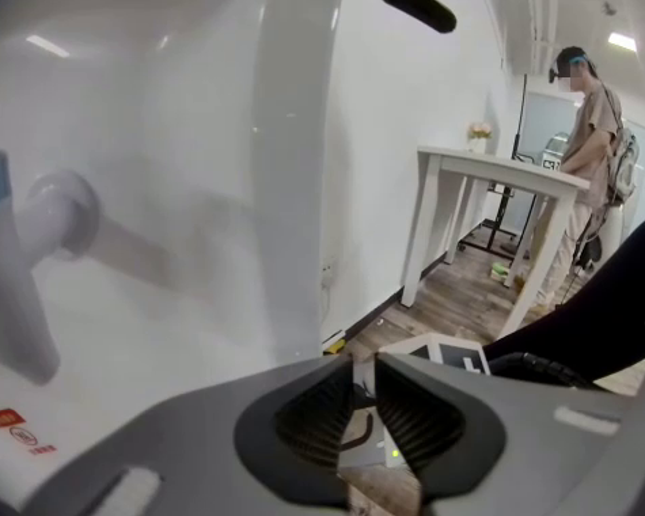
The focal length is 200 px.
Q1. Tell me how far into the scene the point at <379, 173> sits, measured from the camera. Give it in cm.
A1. Roughly 56 cm.

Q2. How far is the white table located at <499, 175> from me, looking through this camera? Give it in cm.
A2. Roughly 48 cm.

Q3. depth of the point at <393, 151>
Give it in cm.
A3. Roughly 56 cm.

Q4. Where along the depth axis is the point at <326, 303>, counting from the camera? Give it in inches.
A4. Roughly 24 in.

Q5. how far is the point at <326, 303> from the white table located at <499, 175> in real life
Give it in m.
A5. Roughly 0.70 m.

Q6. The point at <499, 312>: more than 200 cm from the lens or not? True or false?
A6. False.

